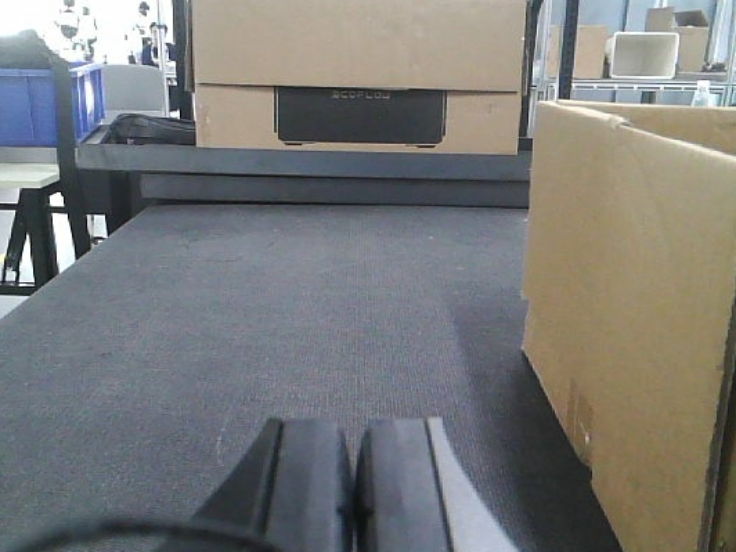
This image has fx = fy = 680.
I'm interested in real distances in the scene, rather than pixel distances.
[request] Tell me how far it is between the spot at 317,144 and the spot at 271,455. A rough figure will do. Say it as you would aloud.
[reply] ninety centimetres
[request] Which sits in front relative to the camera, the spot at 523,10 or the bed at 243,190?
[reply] bed not found
[request] Point to a carton.
[reply] 653,350
[request] How much is the distance from the blue bin at 4,101 to the spot at 484,541? A rough figure will do. Say it as you would aloud.
[reply] one hundred fifty-one centimetres
